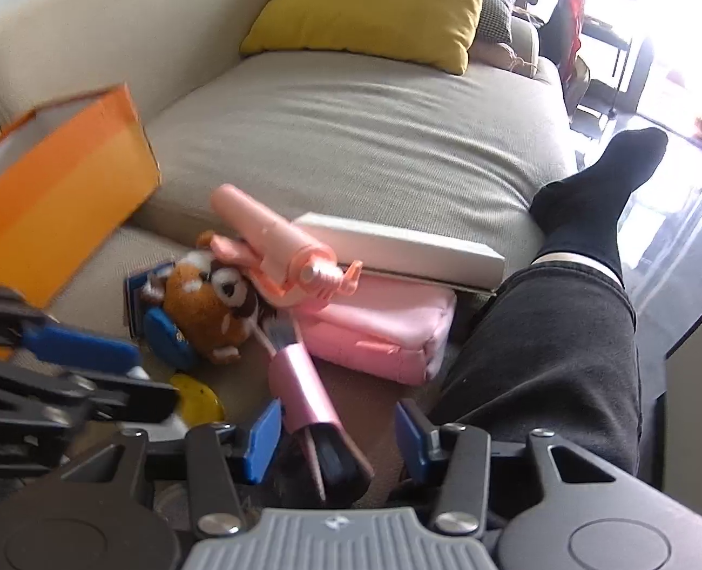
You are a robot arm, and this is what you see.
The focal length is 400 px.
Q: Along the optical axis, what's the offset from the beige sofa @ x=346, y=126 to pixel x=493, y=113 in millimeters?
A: Approx. 69 mm.
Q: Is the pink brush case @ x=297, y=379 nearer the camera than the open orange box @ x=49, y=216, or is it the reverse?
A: The pink brush case.
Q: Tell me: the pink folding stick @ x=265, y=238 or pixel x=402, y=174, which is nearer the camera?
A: The pink folding stick @ x=265, y=238.
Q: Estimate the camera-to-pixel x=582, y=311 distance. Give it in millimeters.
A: Approx. 228 mm.
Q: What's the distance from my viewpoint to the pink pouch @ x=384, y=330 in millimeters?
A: Approx. 235 mm.
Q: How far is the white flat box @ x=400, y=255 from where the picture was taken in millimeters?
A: Approx. 289 mm.
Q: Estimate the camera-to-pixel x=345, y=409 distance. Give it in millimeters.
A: Approx. 249 mm.
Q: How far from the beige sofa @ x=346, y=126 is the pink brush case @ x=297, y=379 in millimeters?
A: Approx. 361 mm.
